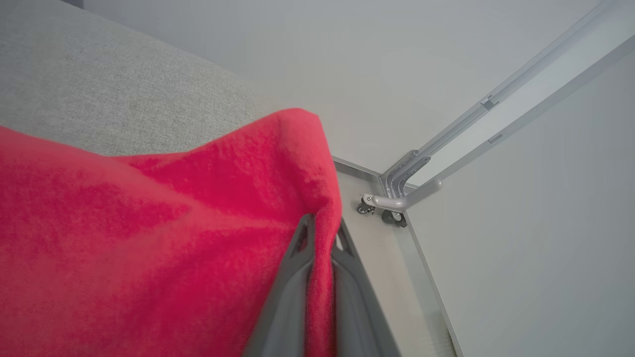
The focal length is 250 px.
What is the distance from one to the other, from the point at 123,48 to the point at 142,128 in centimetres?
9.3

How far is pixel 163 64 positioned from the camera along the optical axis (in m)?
0.220

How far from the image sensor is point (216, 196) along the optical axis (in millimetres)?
125

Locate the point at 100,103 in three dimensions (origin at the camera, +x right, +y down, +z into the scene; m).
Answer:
(-0.147, -0.051, 0.163)

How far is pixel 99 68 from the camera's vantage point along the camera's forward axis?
17.8 cm

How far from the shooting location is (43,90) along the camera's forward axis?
145 mm

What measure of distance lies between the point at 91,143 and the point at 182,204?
8.2 cm

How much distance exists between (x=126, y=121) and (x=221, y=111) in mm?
77

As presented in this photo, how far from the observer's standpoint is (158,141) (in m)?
0.173

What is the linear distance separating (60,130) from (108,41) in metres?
0.107

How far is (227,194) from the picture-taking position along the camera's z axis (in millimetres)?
123

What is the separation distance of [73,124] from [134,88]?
55 mm

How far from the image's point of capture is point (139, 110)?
177mm

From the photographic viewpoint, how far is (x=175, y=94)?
207mm

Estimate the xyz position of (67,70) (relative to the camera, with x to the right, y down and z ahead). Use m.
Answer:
(-0.172, -0.075, 0.162)

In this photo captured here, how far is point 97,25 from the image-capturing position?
0.669 feet

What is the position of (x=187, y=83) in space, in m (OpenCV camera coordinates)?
(-0.118, -0.087, 0.224)
